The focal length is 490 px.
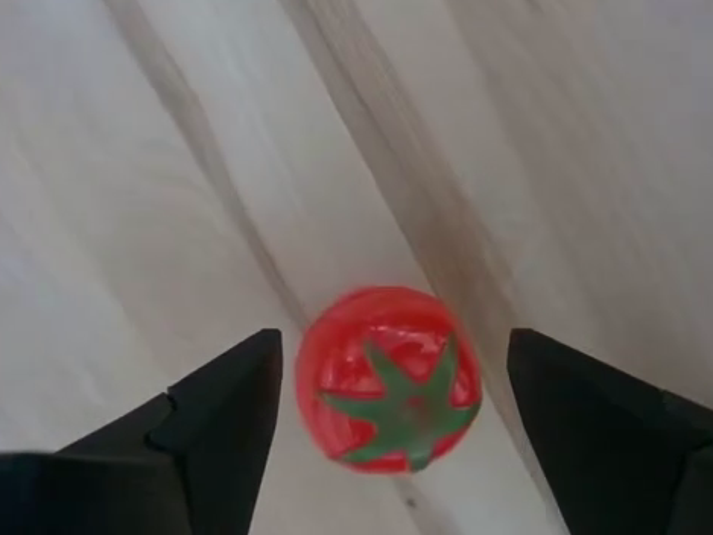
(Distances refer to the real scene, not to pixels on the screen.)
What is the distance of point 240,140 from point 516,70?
9.3 centimetres

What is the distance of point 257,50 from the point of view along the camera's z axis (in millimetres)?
155

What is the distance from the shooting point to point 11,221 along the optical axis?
0.518ft

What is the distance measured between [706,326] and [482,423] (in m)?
0.09

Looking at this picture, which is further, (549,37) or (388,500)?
(388,500)

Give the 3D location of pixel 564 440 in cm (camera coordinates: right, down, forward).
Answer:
(3.6, 3.0, 8.5)

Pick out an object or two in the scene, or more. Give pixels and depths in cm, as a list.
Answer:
- red tomato (388, 379): 12.7 cm

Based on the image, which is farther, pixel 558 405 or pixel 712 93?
pixel 712 93

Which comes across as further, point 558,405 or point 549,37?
point 549,37

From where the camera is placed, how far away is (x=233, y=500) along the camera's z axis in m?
0.08

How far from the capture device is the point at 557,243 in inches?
6.76

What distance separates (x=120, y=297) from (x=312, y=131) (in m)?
0.08

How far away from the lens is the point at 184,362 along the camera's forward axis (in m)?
0.17

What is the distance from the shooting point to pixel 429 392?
12.9 centimetres

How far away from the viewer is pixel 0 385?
0.17 m

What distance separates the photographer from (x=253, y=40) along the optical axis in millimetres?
154

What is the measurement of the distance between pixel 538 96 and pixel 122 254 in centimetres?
14.8

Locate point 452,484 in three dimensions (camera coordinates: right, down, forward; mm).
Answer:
(36, 81, 184)
